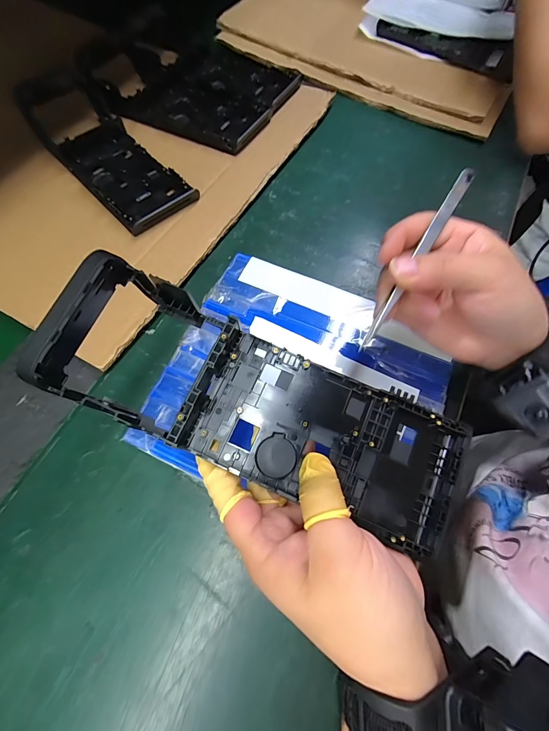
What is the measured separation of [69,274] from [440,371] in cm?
33.2

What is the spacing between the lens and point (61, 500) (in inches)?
8.97

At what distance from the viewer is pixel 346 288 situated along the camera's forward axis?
1.000ft

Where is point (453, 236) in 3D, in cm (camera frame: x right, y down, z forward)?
(11.2, -8.0, 20.7)

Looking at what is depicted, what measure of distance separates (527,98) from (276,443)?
1.429 ft

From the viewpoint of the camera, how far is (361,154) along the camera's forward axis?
38.7 cm

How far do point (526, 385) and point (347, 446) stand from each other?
0.117 metres

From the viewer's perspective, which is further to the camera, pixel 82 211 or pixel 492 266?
pixel 82 211

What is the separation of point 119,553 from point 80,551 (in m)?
0.025

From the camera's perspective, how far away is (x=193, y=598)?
206mm

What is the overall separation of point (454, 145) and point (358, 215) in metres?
0.171

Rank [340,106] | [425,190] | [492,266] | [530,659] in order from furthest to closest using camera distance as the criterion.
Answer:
[340,106] → [425,190] → [492,266] → [530,659]

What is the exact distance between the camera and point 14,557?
8.41 inches

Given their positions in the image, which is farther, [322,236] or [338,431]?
[322,236]

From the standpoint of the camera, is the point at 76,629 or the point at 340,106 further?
the point at 340,106

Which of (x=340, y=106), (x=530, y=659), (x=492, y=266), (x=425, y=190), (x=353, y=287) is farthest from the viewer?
(x=340, y=106)

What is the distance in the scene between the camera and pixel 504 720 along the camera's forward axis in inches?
4.51

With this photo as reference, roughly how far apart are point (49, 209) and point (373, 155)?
0.360m

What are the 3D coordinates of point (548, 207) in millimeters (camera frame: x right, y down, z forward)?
(442, -255, 537)

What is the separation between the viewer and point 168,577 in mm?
210

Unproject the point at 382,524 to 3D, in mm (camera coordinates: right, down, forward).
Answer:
(56, 82, 171)

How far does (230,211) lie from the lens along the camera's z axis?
1.085 ft

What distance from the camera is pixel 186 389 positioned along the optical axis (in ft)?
0.828
